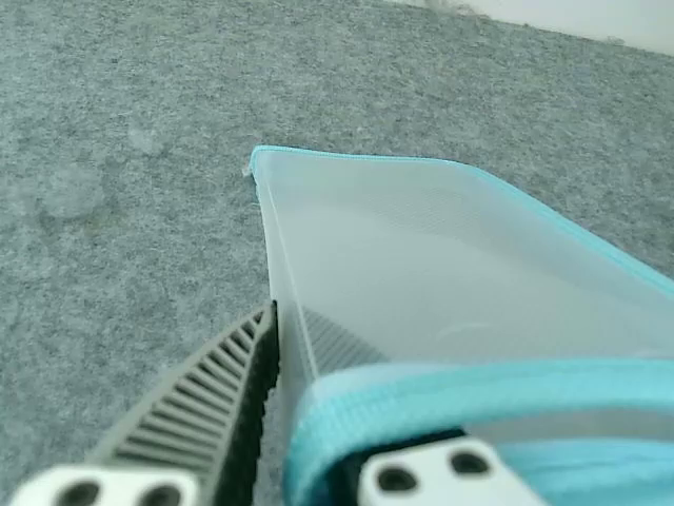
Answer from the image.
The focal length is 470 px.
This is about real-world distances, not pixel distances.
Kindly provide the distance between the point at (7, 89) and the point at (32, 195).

The vector from the point at (7, 89) to the point at (32, 195) has a length of 7.8 centimeters.

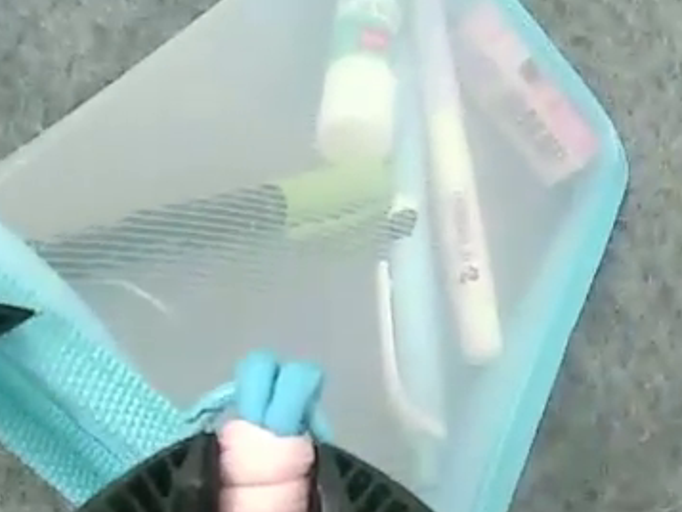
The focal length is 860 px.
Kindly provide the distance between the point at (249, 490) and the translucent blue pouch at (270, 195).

The vector from the point at (249, 490) to the translucent blue pouch at (270, 195) has a length of 15.9 centimeters.

